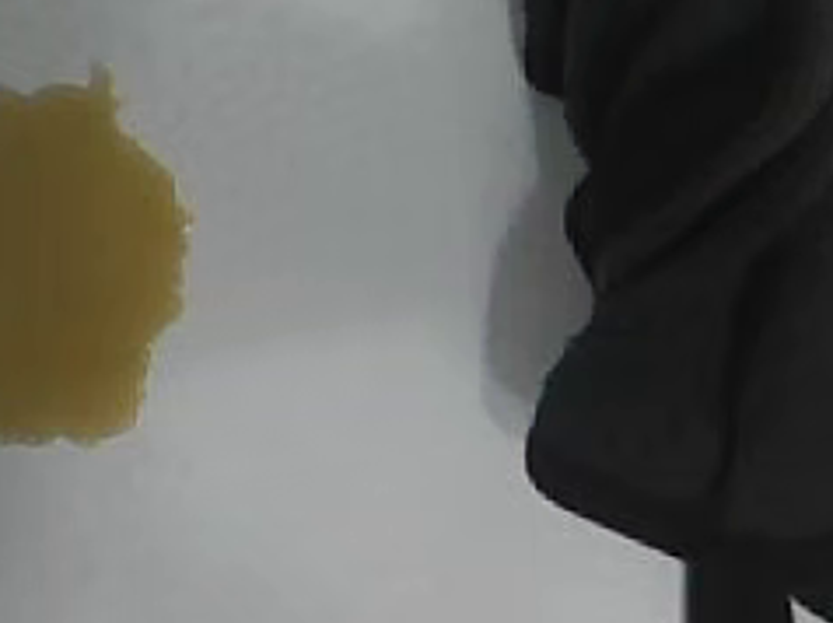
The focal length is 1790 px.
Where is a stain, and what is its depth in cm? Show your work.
Location: (43, 264)
Edges: (42, 89), (42, 442)
Apparent size = 442 - 89 = 353 px
Actual size ≈ 5.7 cm
Depth = focal length × actual size / apparent size = 1790 × 5.7 / 353 = 28.9 cm
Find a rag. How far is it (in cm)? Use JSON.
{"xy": [740, 197], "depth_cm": 23.6}
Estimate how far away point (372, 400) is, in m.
0.280
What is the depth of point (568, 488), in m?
0.250
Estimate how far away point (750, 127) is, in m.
0.234
